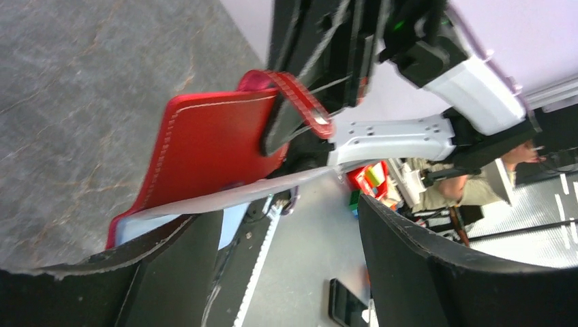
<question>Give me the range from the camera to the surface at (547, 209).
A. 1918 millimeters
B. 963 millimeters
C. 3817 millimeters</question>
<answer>C</answer>
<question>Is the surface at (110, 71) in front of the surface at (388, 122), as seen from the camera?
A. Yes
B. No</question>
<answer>A</answer>
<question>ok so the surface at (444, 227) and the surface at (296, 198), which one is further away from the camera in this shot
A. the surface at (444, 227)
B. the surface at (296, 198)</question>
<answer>A</answer>
